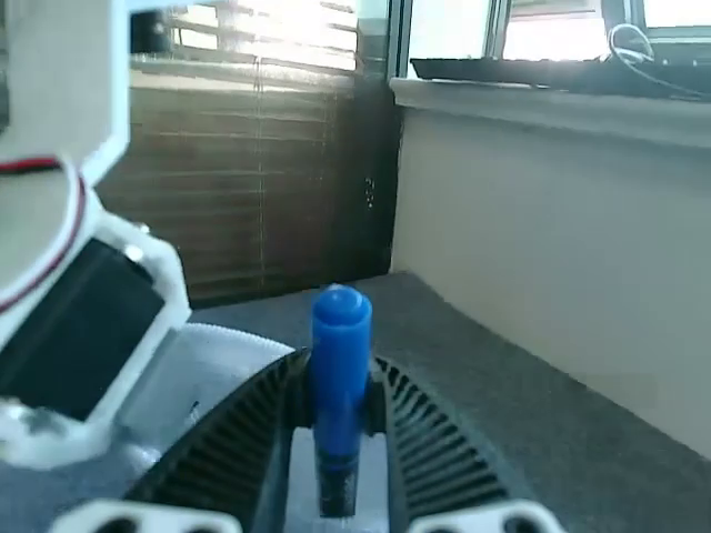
How far into the scene is the point at column 344, row 90, counting from the camera? Measure in cm. A rough figure will do.
Answer: 59
depth of the point at column 609, row 503
Measure in cm. A rough figure will do.
Answer: 33
Judging by depth only, is the blue pen near column 339, row 323 nearer to the viewer than the point at column 434, row 222?
Answer: Yes
Let me know the depth of the point at column 399, row 335. Measure in cm. A rough figure will do.
Answer: 53
What's the z-distance of the point at column 306, row 221 from the camera? Measure in cm. A rough figure will do.
Answer: 63
How far is the point at column 402, row 58 from where the picture was taken? Measure in cm. A rough figure will do.
Answer: 58
Estimate the distance between the camera and the point at column 414, row 333. Measure in cm. A rough figure will do.
Answer: 53
Work out how far the blue pen near column 339, row 323 is from the point at column 434, row 222. Measure in cm. A rough figure will do.
Answer: 53
